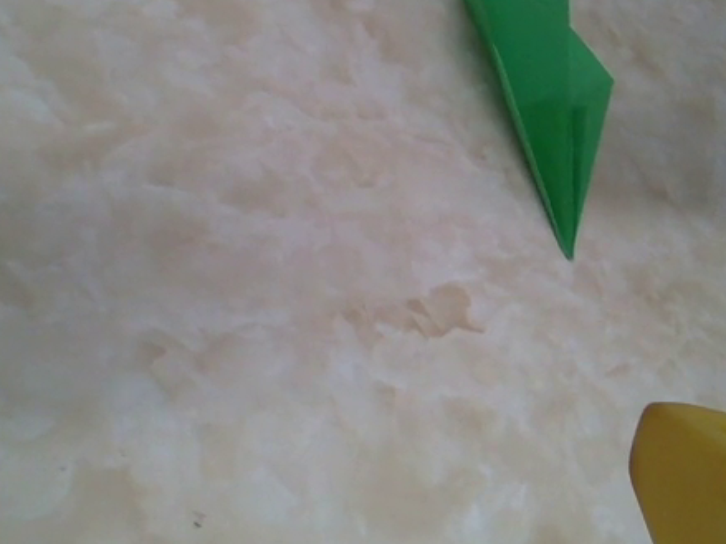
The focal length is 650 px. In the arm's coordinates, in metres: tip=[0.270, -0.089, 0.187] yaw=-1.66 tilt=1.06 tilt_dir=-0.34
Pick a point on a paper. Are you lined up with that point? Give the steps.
Paper: pixel (556, 83)
Where the gripper would land if lowered vertically: (106, 523)
Error right in the image ~ 0.220 m
Error up in the image ~ 0.246 m
Image right, in the arm's axes = (cos(yaw), sin(yaw)) = (cos(-1.66), sin(-1.66)) = (-0.089, -0.996)
Image up, in the arm's axes = (-sin(yaw), cos(yaw)) = (0.996, -0.089)
Move = error right * image right + error up * image up = 0.220 * (-0.089, -0.996) + 0.246 * (0.996, -0.089) = (0.225, -0.241) m
New position = tip + move = (0.270, -0.089) + (0.225, -0.241) = (0.495, -0.330) m
Length of the move = sqrt(0.225**2 + (-0.241)**2) = 0.330 m
Lined up (within 0.02 m)? 0.330 >= 0.02, so no
